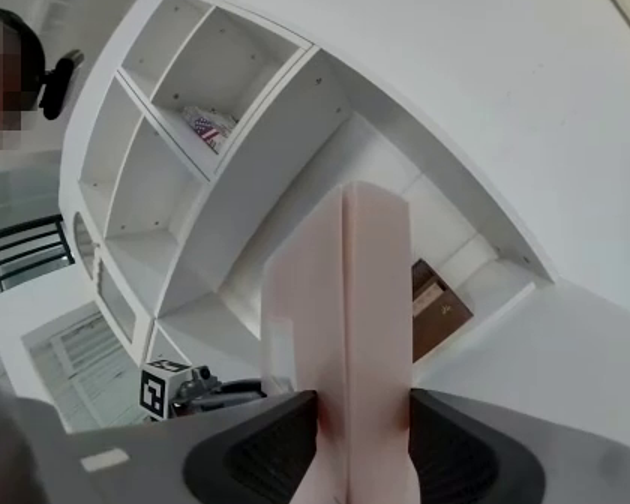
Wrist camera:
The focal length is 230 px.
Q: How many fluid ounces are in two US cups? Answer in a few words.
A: 16 US fluid ounces
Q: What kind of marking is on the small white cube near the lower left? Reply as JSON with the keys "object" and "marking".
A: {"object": "small white cube", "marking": "black square fiducial marker"}
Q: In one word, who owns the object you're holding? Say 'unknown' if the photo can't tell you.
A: Unknown
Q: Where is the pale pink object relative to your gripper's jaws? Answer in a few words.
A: Held between the two jaws
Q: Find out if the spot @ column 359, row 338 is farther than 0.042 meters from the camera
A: Yes.
